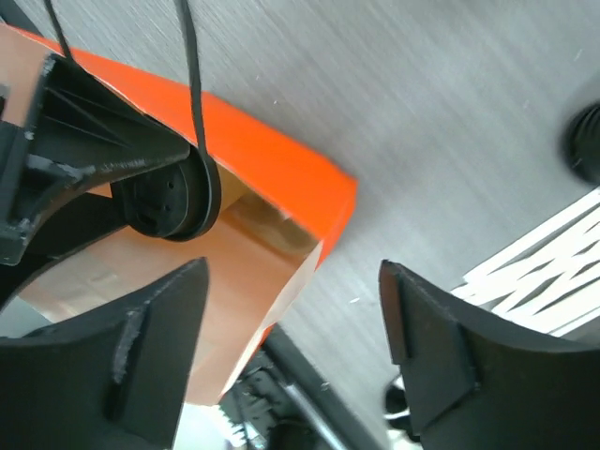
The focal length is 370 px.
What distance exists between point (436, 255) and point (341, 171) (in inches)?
5.72

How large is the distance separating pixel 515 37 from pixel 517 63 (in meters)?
0.026

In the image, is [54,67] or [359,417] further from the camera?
[359,417]

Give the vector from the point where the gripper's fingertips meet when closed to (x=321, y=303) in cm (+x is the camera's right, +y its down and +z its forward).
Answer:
(2.7, 7.9, 30.4)

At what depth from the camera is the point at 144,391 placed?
0.090 m

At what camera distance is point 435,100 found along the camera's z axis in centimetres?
39.4

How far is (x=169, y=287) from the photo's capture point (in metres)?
0.108

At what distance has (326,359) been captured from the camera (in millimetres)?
464

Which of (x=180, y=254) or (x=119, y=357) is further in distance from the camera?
(x=180, y=254)

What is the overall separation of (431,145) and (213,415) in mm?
453

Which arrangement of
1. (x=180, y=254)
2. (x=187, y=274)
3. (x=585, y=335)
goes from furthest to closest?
(x=585, y=335) > (x=180, y=254) > (x=187, y=274)

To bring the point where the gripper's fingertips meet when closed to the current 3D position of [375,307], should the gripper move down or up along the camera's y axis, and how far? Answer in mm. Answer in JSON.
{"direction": "down", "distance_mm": 82}

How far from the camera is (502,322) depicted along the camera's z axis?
3.32 inches

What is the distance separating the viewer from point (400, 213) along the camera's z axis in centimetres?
41.9

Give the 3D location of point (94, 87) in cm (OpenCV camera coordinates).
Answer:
(-10.4, -6.9, 18.3)

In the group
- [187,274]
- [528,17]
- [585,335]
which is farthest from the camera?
[585,335]

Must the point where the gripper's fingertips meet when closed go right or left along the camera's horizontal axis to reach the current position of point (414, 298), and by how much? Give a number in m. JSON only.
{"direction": "right", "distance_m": 0.037}

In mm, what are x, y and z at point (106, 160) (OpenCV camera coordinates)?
(-91, -30, 170)

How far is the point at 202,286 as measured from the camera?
14.1cm

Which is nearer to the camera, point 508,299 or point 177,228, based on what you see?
point 177,228

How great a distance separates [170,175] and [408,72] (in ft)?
0.954

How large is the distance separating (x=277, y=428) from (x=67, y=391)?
0.457 meters

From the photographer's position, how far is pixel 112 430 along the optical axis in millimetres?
78

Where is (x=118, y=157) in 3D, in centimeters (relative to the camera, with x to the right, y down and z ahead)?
(-8.9, -3.3, 17.8)

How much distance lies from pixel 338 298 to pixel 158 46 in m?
0.373

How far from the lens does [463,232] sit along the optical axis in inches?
16.18

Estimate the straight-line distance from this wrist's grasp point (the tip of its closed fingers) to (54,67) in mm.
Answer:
142
